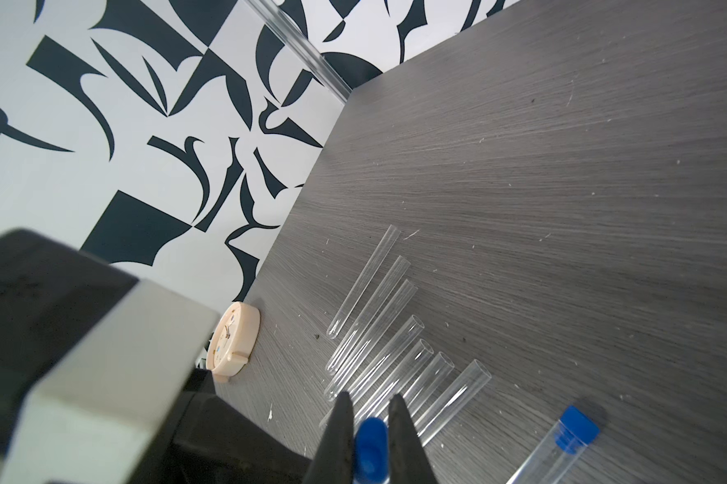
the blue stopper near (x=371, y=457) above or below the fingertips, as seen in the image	Below.
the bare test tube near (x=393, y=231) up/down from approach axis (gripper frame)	5.1 centimeters down.
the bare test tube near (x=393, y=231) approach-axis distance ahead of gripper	26.1 centimeters.
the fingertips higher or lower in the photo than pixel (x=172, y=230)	Lower.
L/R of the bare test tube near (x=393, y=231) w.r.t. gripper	Right.
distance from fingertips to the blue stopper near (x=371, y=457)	3.1 centimeters.
